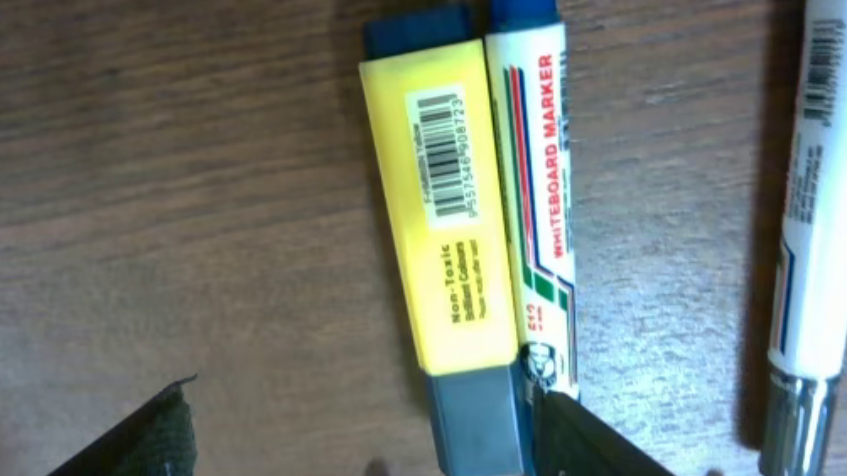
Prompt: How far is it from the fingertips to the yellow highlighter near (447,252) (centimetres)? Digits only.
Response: 4.3

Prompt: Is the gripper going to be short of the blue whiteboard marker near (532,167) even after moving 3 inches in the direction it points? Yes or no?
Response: no

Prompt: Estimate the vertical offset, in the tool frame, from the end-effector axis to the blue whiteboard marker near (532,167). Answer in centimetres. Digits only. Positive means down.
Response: -3.2

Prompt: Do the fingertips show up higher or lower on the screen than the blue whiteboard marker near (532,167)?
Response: lower

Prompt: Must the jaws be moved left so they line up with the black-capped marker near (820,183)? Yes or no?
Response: no

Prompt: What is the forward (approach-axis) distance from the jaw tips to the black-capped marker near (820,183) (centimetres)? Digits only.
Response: 4.1

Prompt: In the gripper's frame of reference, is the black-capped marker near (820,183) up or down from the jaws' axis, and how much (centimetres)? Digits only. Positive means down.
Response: -2.8

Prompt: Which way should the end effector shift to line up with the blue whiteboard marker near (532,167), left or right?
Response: right

